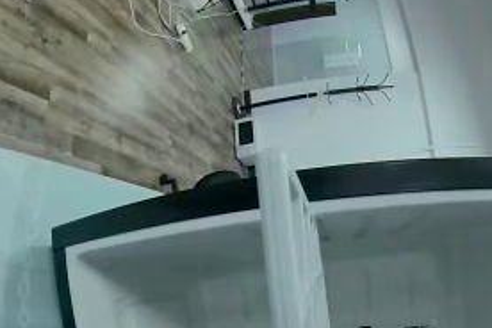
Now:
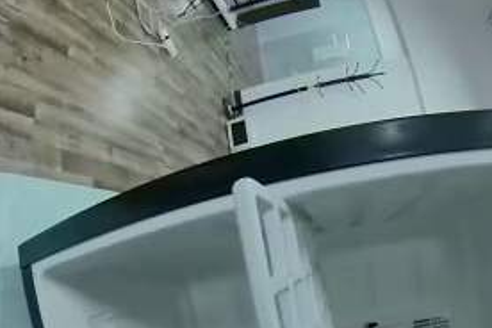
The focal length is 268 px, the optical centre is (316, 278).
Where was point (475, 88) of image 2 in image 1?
[480, 109]
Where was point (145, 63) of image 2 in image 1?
[160, 55]
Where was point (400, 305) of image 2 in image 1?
[392, 312]
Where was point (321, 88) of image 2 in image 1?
[330, 95]
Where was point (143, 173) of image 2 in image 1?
[150, 165]
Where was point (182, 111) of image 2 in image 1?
[192, 106]
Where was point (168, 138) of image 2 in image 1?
[176, 132]
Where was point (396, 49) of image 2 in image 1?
[407, 63]
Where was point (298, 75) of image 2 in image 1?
[308, 81]
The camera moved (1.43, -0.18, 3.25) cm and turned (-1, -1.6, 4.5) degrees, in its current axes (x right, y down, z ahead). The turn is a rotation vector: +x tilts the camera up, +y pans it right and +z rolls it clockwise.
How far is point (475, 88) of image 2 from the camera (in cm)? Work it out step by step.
Same point in image 1: (480, 109)
Lens distortion: too large to triangulate
Estimated depth ≈ 223.3 cm
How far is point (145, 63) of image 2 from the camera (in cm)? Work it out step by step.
Same point in image 1: (160, 55)
Lens distortion: too large to triangulate
Estimated depth ≈ 135.5 cm
